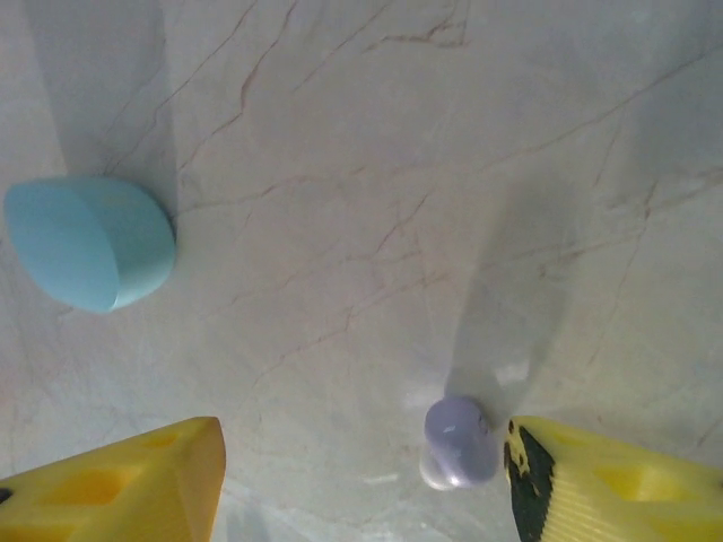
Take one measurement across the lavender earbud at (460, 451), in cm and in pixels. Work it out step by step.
Actual size ≈ 2.2 cm
Opposite edges: (460, 395), (460, 487)
Apparent size = 487 − 395 = 92 px
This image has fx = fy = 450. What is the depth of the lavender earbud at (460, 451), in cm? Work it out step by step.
Distance = focal length × actual size ÷ apparent size = 450 × 2.2 ÷ 92 = 10.8 cm
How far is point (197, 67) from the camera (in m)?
0.116
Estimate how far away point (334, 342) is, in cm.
12.7
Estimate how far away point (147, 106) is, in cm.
13.0
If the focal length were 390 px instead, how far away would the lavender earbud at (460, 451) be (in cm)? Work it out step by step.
Distance = focal length × actual size ÷ apparent size = 390 × 2.2 ÷ 92 = 9.3 cm
